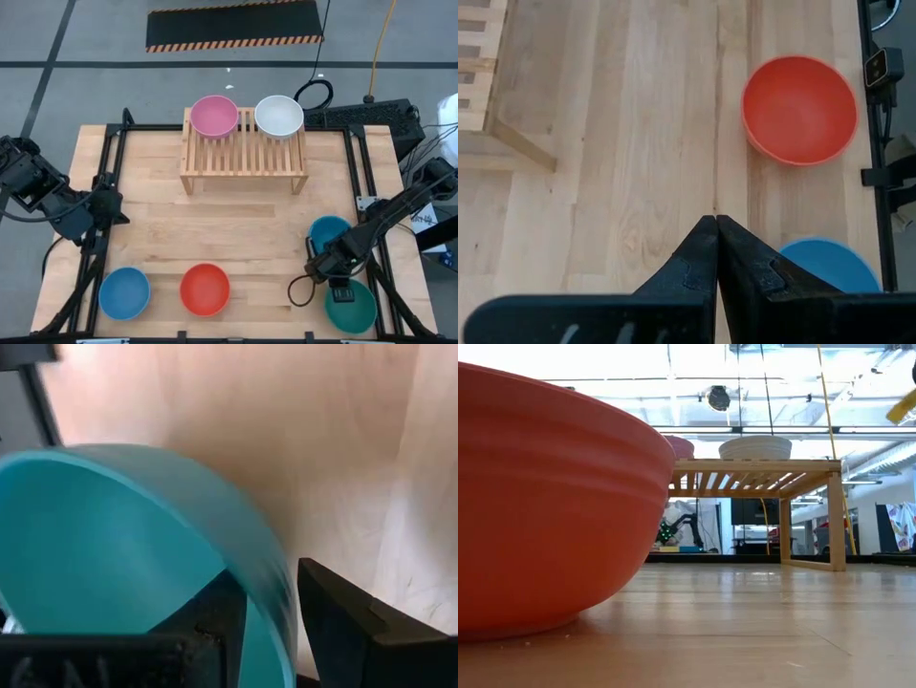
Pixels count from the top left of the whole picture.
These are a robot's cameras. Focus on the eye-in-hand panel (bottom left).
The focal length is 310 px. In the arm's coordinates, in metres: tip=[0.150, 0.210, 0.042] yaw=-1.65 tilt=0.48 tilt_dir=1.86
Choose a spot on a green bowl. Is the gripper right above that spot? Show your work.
Green bowl: at (106, 544)
Going straight down, the gripper lands at: (304, 512)
Error right in the image ~ -0.104 m
Error up in the image ~ -0.031 m
Image right, in the arm's axes = (cos(yaw), sin(yaw)) = (cos(-1.65), sin(-1.65)) = (-0.079, -0.997)
Image up, in the arm's axes = (-sin(yaw), cos(yaw)) = (0.997, -0.079)
Move = error right * image right + error up * image up = -0.104 * (-0.079, -0.997) + (-0.031) * (0.997, -0.079) = (-0.023, 0.106) m
Goal = tip + move = (0.150, 0.210) + (-0.023, 0.106) = (0.127, 0.316) m
Distance to move = sqrt((-0.023)**2 + 0.106**2) = 0.108 m
Lined up (within 0.02 m)? 0.108 >= 0.02, so no
